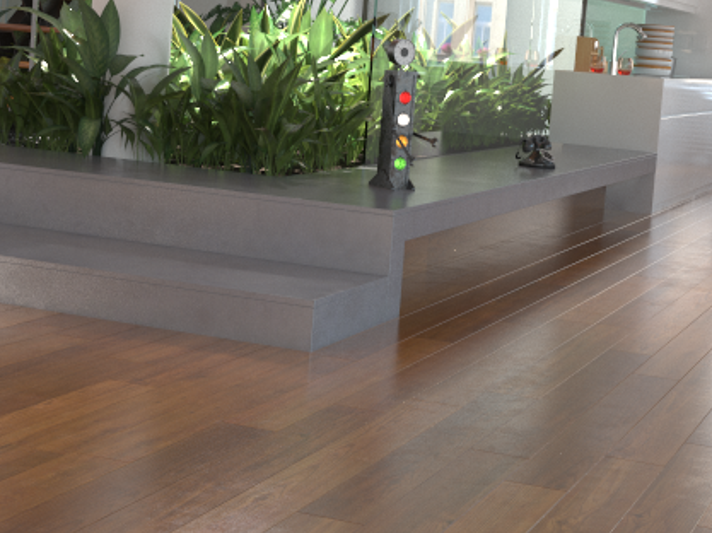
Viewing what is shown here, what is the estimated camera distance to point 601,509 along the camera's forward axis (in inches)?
124

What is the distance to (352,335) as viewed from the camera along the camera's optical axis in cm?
476

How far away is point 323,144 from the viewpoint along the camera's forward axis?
5936 millimetres

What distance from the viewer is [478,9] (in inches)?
302

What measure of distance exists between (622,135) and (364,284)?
4.56 metres

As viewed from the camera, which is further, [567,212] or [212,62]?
[567,212]

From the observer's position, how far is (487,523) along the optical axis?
119 inches

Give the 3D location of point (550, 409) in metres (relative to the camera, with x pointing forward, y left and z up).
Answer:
(3.99, -0.51, -0.37)

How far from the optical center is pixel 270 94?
581 centimetres

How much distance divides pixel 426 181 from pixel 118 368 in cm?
221

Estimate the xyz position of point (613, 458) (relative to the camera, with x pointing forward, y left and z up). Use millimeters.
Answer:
(3553, -603, -447)

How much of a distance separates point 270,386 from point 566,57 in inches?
228

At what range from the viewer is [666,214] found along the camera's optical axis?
9.05 metres

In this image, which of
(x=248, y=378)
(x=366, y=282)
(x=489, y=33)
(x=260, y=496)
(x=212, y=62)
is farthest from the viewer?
(x=489, y=33)

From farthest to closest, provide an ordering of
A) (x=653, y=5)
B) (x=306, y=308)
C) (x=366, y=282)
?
(x=653, y=5), (x=366, y=282), (x=306, y=308)

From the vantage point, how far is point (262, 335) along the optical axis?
4.53 m

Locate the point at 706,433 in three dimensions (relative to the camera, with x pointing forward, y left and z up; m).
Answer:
(3.85, -0.89, -0.42)

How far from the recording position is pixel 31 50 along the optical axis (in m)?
6.27

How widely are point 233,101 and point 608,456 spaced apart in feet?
8.62

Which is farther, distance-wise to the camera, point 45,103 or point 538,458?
point 45,103

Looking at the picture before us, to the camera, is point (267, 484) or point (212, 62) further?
point (212, 62)

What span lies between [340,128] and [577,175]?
1547 mm

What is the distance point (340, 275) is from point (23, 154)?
5.37ft
